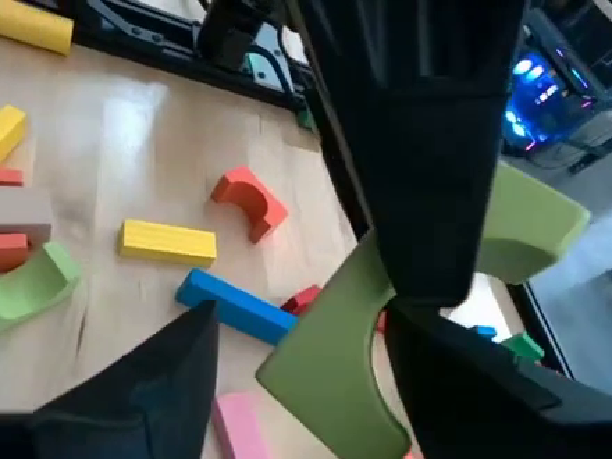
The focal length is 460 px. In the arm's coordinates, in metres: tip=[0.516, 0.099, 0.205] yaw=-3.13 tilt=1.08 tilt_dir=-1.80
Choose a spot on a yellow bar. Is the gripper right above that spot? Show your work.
Yellow bar: pixel (35, 27)
Going straight down, the gripper lands at: (297, 326)
Offset right in the picture ≈ -0.144 m
Offset up in the picture ≈ 0.334 m
Picture right, in the arm's axes = (cos(yaw), sin(yaw)) = (cos(-3.13), sin(-3.13)) = (-1.000, -0.012)
Picture up, in the arm's axes = (-sin(yaw), cos(yaw)) = (0.012, -1.000)
Move = offset right * picture right + offset up * picture up = -0.144 * (-1.000, -0.012) + 0.334 * (0.012, -1.000) = (0.148, -0.332) m
Goal = tip + move = (0.516, 0.099) + (0.148, -0.332) = (0.664, -0.233) m
Distance to move = sqrt(0.148^2 + (-0.332)^2) = 0.363 m
Lined up (within 0.02 m)? 0.363 >= 0.02, so no
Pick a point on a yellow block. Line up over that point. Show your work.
Yellow block: pixel (152, 241)
Going straight down, the gripper lands at: (297, 326)
Offset right in the picture ≈ -0.011 m
Offset up in the picture ≈ 0.157 m
Picture right, in the arm's axes = (cos(yaw), sin(yaw)) = (cos(-3.13), sin(-3.13)) = (-1.000, -0.012)
Picture up, in the arm's axes = (-sin(yaw), cos(yaw)) = (0.012, -1.000)
Move = offset right * picture right + offset up * picture up = -0.011 * (-1.000, -0.012) + 0.157 * (0.012, -1.000) = (0.013, -0.157) m
Goal = tip + move = (0.516, 0.099) + (0.013, -0.157) = (0.529, -0.058) m
Distance to move = sqrt(0.013^2 + (-0.157)^2) = 0.158 m
Lined up before moving (within 0.02 m)? 0.158 >= 0.02, so no
